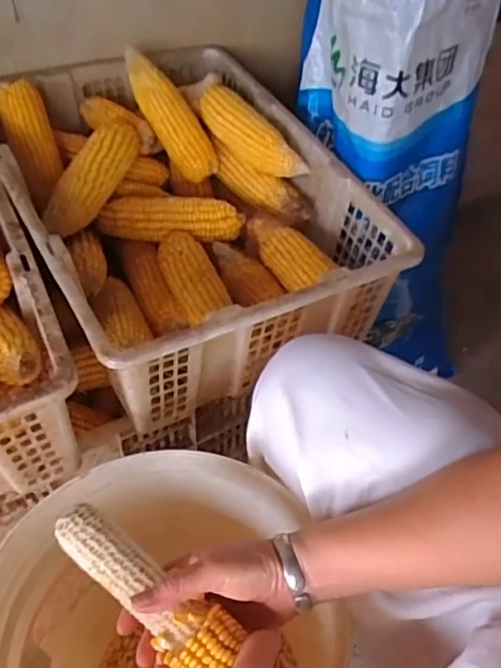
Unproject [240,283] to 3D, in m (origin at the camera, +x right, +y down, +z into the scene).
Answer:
(-0.010, -0.052, 0.684)

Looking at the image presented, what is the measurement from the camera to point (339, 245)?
29.11 inches

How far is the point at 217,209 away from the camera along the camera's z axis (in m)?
0.720

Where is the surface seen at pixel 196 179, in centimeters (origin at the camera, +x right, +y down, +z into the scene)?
(-6.8, -19.3, 79.6)

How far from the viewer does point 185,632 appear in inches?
14.74

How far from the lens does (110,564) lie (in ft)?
1.330

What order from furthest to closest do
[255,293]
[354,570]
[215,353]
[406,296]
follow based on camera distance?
[406,296] → [255,293] → [215,353] → [354,570]

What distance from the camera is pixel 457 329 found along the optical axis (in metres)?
1.200

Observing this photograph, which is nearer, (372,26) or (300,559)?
(300,559)

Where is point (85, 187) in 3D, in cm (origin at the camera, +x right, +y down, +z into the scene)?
(-18.5, -15.8, 69.8)

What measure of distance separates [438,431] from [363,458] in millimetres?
57

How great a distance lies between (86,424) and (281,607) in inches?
14.86

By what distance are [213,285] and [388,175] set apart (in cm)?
24.7

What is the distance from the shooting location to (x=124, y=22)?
87.7 cm

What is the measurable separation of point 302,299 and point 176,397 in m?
0.166

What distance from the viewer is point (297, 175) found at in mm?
752

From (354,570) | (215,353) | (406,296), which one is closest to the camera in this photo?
(354,570)

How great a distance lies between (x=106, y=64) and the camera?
2.707 feet

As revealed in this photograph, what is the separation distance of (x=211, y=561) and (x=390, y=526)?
0.123m

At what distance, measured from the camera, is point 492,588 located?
1.182ft

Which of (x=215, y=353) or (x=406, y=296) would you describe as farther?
(x=406, y=296)

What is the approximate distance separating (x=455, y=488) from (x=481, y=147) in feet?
3.699

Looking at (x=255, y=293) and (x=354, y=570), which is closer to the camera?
(x=354, y=570)
